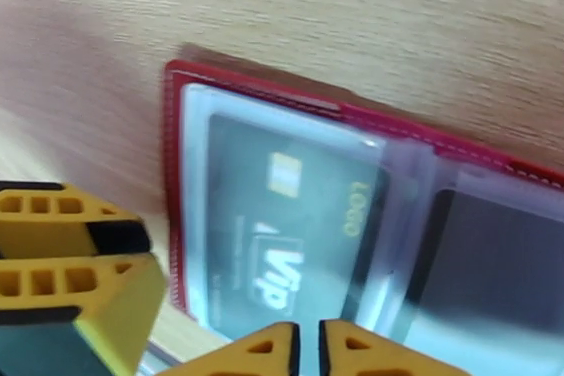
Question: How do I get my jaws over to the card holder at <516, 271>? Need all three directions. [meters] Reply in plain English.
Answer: From the current fingertip position, the card holder at <516, 271> is reached by moving 0.049 meters to the right, 0.013 meters up and 0.005 meters forward.

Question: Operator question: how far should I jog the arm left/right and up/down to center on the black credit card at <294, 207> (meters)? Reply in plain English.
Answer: In the wrist camera view, aligning the jaws with the black credit card at <294, 207> takes a move of 0.005 meters to the left and 0.012 meters up.

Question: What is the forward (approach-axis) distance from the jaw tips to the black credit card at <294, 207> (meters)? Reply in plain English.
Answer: Along where the gripper points, the separation between its tips and the black credit card at <294, 207> is 0.035 meters.

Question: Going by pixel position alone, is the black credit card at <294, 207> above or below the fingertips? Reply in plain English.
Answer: In the picture, the black credit card at <294, 207> is above the fingertips.

